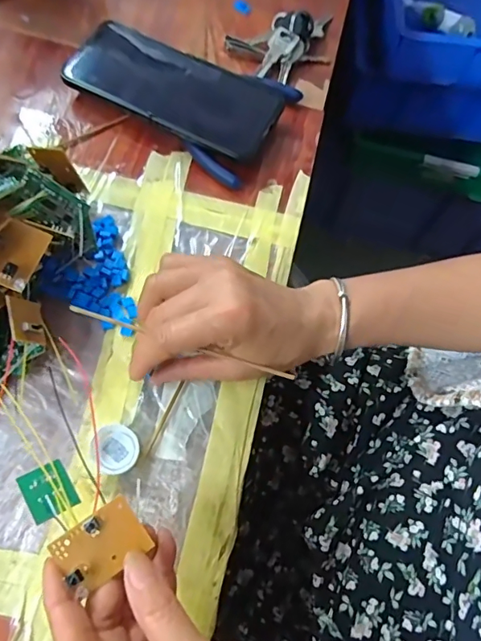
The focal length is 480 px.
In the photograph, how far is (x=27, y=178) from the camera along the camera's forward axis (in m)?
0.31

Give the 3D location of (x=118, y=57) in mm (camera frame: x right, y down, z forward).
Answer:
(-105, -227, 422)

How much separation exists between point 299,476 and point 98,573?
195 mm

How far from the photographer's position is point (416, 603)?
29.2 centimetres

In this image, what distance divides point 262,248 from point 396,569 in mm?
247

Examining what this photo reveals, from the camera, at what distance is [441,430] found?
32.8cm

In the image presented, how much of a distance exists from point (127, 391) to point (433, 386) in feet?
0.79

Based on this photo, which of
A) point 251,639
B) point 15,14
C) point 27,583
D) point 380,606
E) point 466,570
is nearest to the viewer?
point 466,570

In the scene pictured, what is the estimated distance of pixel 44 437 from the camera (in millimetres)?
305

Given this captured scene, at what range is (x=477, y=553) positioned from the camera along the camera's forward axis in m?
0.24

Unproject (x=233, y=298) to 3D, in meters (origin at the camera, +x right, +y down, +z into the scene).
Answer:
(-0.004, -0.012, 0.271)

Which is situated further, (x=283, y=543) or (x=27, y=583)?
(x=283, y=543)

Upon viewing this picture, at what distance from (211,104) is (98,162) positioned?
0.344ft

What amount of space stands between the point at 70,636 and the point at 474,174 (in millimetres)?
947

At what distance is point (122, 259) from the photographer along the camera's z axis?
360mm

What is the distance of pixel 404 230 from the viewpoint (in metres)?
1.23

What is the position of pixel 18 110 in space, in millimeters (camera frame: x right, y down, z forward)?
(-190, -179, 416)

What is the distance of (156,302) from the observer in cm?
29.6

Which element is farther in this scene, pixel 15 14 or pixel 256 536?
pixel 15 14

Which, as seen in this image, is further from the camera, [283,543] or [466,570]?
[283,543]

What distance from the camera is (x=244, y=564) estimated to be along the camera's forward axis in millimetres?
393

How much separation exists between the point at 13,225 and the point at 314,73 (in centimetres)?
32.5

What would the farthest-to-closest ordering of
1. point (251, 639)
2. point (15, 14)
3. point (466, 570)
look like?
point (15, 14) → point (251, 639) → point (466, 570)
